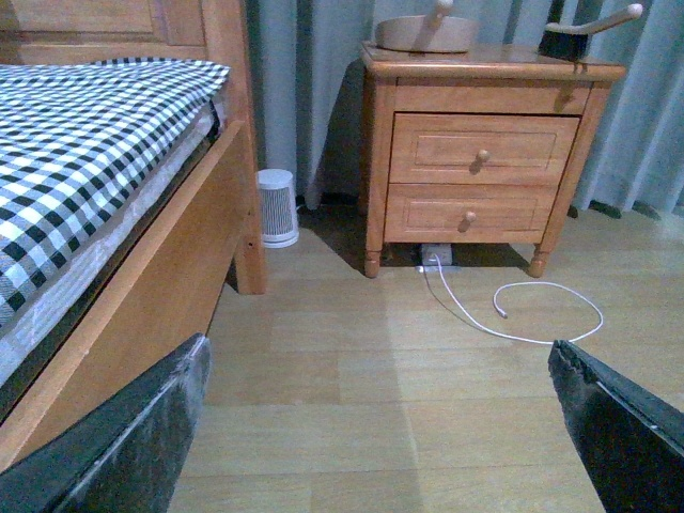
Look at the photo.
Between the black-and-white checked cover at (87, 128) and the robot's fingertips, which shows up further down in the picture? The robot's fingertips.
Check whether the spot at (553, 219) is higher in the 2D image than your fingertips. Yes.
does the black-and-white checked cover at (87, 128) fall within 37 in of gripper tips Yes.
